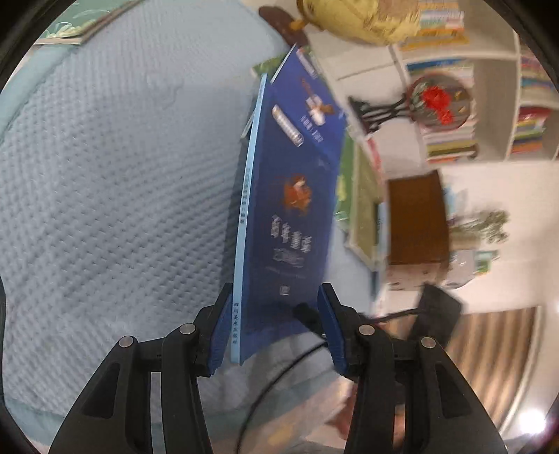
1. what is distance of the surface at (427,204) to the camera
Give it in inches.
26.2 in
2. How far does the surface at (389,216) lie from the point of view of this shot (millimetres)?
761 mm
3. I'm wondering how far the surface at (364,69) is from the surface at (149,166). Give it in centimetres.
54.5 cm
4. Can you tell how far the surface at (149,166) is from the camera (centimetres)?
9.9 cm
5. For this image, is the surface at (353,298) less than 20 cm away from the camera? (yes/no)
no
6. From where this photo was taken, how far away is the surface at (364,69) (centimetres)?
38.5 cm
